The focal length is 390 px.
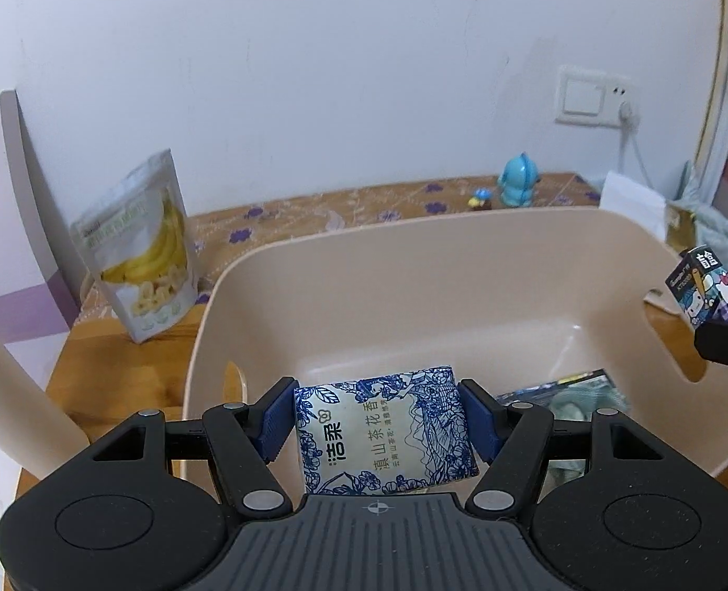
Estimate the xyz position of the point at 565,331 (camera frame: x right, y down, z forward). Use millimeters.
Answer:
(175, 32, 307)

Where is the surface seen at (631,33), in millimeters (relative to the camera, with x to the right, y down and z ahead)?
(408, -406, 390)

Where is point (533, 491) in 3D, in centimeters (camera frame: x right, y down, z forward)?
(3.2, 3.8, 6.3)

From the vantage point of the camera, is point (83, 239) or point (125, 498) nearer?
point (125, 498)

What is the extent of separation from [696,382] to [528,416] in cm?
19.5

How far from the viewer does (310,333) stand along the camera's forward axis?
0.943ft

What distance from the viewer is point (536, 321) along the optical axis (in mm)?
311

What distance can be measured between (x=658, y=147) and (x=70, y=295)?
41.11 inches

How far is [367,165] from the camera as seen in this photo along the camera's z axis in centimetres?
51.5

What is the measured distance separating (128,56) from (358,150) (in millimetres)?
343

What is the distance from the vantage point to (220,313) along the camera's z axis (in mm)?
212

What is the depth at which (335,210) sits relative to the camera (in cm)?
49.2

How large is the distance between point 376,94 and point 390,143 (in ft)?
0.238

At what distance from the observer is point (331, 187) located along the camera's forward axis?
20.91 inches

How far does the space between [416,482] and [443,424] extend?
0.072ft

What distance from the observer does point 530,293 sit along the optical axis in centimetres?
29.5

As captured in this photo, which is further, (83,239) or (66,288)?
(66,288)

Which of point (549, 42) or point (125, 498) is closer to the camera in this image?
point (125, 498)

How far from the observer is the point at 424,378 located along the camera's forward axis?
0.134 m

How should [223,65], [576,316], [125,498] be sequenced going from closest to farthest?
[125,498] → [576,316] → [223,65]

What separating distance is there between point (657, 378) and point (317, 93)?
0.470m

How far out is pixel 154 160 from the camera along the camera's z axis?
0.300m

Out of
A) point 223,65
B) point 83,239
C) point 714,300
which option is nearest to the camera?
point 714,300
